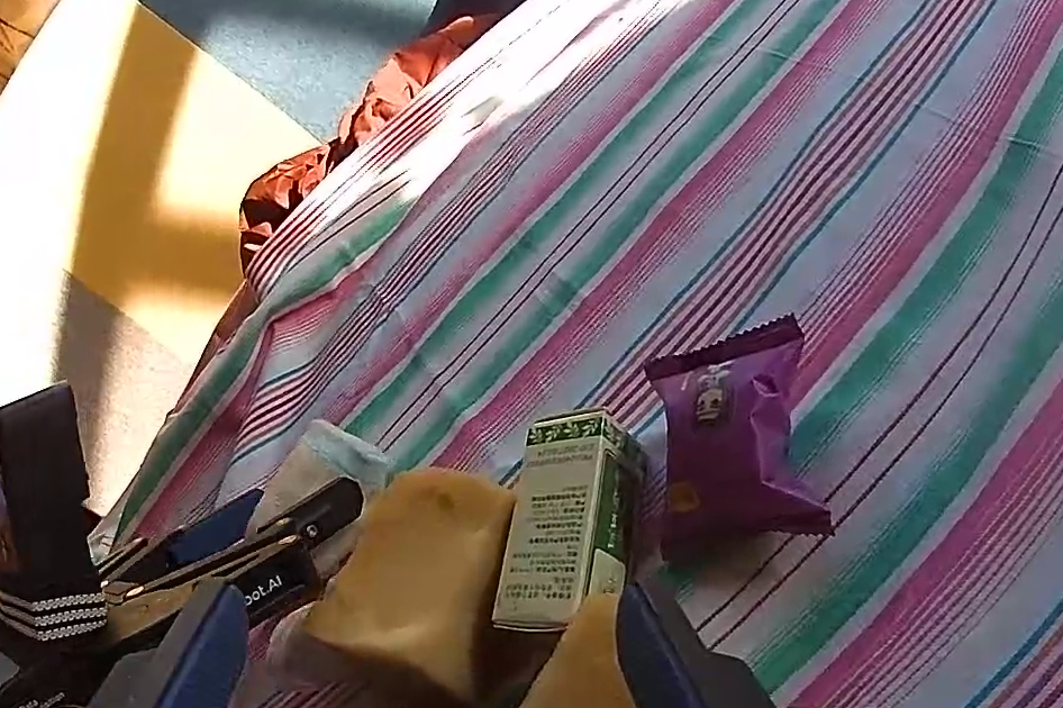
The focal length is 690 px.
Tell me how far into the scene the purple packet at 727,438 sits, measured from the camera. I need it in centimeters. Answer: approx. 17.9 centimeters
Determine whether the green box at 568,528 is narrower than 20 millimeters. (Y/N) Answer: N
